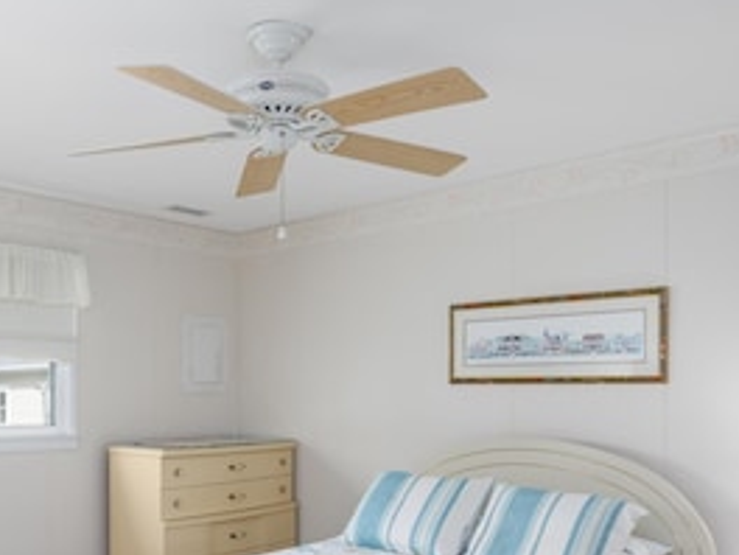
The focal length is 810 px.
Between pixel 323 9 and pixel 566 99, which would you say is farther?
pixel 566 99

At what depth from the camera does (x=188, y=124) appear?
10.8 ft

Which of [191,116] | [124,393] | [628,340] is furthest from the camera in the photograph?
[124,393]

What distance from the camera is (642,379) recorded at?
3.77 m

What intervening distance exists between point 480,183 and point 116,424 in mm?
2455

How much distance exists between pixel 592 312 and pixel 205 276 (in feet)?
8.20

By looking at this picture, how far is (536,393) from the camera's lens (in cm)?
405

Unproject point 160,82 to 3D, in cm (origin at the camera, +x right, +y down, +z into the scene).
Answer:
(-54, -48, 209)

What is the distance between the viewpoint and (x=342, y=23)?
8.19ft

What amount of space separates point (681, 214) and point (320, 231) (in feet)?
6.81

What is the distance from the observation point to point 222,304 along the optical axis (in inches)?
212

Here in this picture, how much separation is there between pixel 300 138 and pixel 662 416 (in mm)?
2122

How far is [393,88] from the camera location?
2.26 meters

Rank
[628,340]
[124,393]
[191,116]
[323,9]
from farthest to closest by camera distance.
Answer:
[124,393], [628,340], [191,116], [323,9]

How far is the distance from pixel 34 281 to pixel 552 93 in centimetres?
275

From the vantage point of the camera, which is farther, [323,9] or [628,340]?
[628,340]

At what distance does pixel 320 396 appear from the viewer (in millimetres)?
4914

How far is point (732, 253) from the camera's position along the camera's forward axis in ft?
11.9

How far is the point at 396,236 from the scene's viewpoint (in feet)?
15.4

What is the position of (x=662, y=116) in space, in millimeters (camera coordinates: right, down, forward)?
(1115, -598, 3468)

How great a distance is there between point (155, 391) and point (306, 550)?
1706 millimetres

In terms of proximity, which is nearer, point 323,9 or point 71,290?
point 323,9

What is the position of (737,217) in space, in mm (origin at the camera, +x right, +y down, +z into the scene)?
(1487, -216, 3629)
